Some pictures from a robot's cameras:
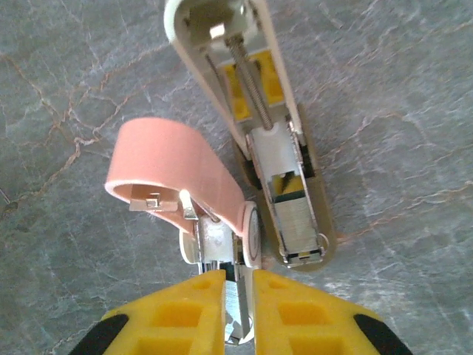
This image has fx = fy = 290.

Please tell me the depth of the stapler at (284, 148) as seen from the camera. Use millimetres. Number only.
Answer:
102
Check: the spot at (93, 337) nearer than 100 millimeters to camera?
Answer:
yes
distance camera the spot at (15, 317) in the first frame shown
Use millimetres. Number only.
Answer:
169
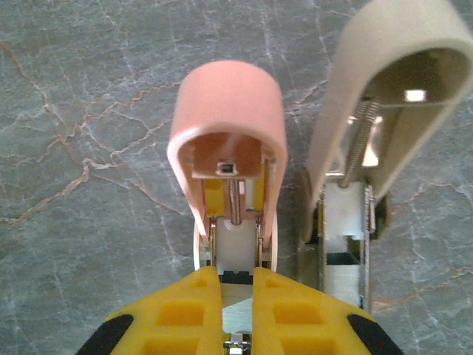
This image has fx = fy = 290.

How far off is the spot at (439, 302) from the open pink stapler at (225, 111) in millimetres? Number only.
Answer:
120
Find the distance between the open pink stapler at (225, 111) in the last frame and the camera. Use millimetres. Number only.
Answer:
57
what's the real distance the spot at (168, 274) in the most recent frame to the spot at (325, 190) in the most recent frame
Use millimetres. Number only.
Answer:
72
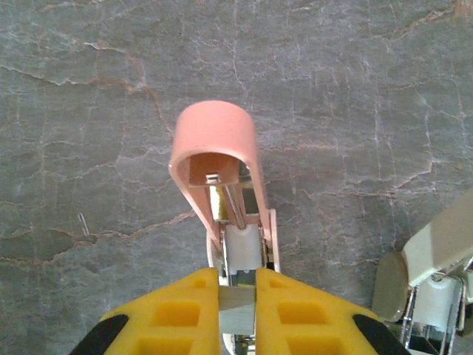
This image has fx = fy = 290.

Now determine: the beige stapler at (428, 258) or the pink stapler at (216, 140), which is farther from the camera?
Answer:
beige stapler
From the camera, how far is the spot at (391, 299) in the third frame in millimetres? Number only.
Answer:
107
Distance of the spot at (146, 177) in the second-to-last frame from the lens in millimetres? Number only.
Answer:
118
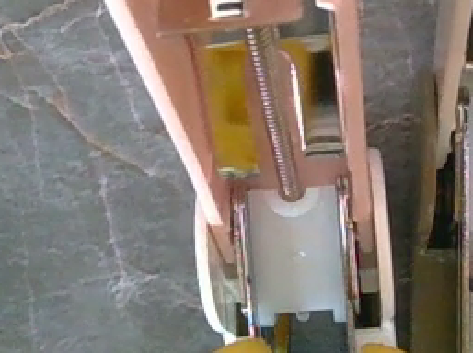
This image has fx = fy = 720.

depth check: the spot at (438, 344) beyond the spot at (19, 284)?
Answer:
no
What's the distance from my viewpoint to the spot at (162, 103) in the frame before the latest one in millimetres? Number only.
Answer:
143
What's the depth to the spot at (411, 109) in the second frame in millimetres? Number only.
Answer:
67
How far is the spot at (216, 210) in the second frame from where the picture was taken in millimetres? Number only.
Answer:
95
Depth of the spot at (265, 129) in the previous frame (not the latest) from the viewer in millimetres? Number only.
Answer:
136
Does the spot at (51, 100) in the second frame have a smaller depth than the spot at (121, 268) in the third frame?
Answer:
yes
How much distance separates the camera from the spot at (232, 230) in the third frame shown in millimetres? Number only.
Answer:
114
